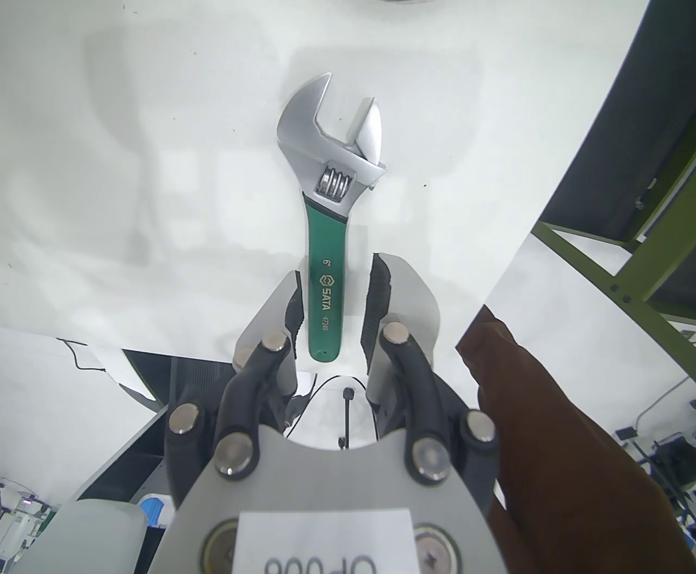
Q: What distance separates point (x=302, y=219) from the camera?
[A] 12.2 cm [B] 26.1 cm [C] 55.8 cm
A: [A] 12.2 cm
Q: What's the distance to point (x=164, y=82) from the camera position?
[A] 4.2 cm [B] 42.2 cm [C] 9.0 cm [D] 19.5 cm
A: [C] 9.0 cm
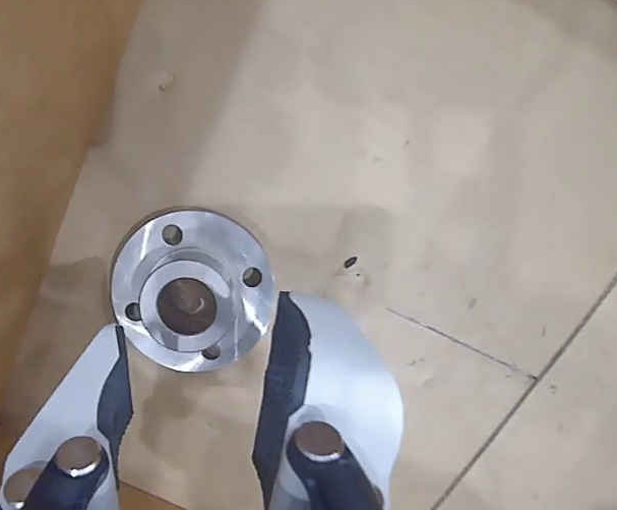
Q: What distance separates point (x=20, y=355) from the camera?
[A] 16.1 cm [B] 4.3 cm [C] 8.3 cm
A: [A] 16.1 cm
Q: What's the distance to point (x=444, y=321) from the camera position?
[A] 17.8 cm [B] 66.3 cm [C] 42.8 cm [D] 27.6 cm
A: [A] 17.8 cm
